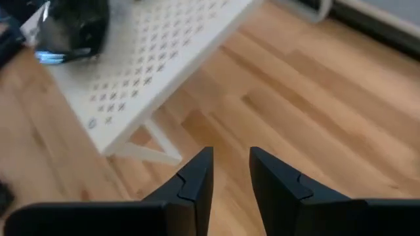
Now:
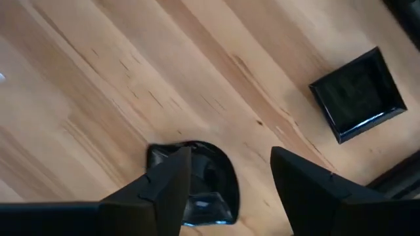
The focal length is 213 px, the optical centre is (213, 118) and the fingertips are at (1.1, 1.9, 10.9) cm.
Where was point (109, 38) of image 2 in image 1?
[261, 130]
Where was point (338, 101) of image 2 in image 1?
out of view
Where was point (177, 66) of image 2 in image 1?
[313, 145]
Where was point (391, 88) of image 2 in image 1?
out of view
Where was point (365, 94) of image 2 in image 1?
out of view
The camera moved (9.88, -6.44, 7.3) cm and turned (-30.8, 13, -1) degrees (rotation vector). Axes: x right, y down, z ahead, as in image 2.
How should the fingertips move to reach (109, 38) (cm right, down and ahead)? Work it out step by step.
Match in image 1: (261, 130)
Lens distortion: small
With the camera's turn undone = (261, 130) rotated by (30.8, -13, 1) degrees = (214, 8)
Shift in x = 214 - 109 = 105 px
Pixels from centre = 214 - 213 = 1 px
Depth = (focal length * move right - pixels from centre * move ahead) / shift = (213 * 9.88 - 1 * 7.3) / 105 = (2104.44 - 7.3) / 105 = 2097.14 / 105 = 20.0 cm
Right of the camera = (x - centre x) * depth / focal length = (109 - 213) * 20.0 / 213 = -9.8 cm
Down from the camera = (y - centre y) * depth / focal length = (38 - 118) * 20.0 / 213 = -7.5 cm
Offset = (right, down, depth) - fingertips = (-9.8, -7.5, 20.0) - (1.1, 1.9, 10.9) = (-10.9, -9.4, 9.1) cm
Is that point where the fingertips would close? no
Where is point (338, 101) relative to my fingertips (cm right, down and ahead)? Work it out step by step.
Match in image 1: out of view, so can't triangulate
Estimated depth: about 18.7 cm
Right of the camera = (x - centre x) * depth / focal length = (338 - 213) * 18.7 / 213 = 11.0 cm
Down from the camera = (y - centre y) * depth / focal length = (101 - 118) * 18.7 / 213 = -1.5 cm
Offset = (right, down, depth) - fingertips = (11.0, -1.5, 18.7) - (1.1, 1.9, 10.9) = (9.9, -3.4, 7.8) cm
Is that point where the fingertips would close? no
